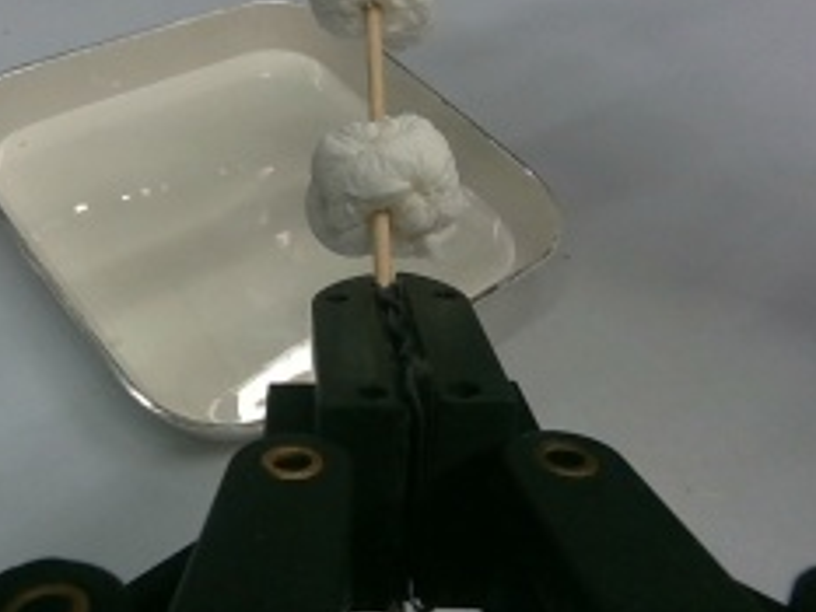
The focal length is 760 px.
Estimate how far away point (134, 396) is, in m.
0.179
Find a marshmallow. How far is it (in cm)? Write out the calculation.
Location: (379, 162)
Edge pixels: (313, 185), (457, 185)
Apparent span = 457 - 313 = 144 px
True span ≈ 2.4 cm
Depth = focal length × true span / apparent span = 760 × 2.4 / 144 = 12.7 cm
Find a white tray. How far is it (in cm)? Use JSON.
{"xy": [134, 145], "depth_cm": 25.3}
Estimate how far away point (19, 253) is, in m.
0.221
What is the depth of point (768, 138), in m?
0.319
